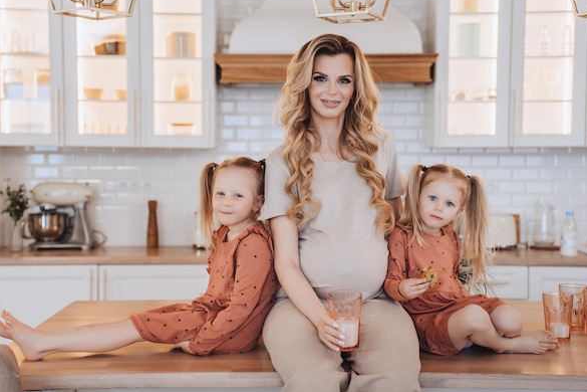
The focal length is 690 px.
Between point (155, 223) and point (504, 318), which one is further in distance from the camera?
point (155, 223)

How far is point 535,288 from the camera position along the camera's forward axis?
3.65 m

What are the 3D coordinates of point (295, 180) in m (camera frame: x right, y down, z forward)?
(0.01, -0.05, 2.09)

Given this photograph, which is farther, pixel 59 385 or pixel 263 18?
pixel 263 18

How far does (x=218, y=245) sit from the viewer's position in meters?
2.10

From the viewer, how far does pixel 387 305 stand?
6.66ft

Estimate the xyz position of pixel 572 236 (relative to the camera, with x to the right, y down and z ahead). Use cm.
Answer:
(153, 22, 379)

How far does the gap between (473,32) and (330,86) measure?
2.04 meters

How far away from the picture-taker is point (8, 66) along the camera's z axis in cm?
389

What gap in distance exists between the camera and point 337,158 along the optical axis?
7.21 ft

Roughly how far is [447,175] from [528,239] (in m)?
2.34

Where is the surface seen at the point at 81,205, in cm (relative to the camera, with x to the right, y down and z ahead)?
(-123, 6, 405)

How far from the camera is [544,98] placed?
12.7 ft

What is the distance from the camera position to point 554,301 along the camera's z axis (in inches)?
78.2

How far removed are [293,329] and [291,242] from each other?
12.3 inches

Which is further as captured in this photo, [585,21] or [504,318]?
[585,21]

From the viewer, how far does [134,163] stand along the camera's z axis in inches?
167

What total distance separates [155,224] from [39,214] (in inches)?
25.5

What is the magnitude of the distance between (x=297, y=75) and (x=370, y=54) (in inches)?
65.7

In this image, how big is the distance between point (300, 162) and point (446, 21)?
2.13 m

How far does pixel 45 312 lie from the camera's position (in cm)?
370
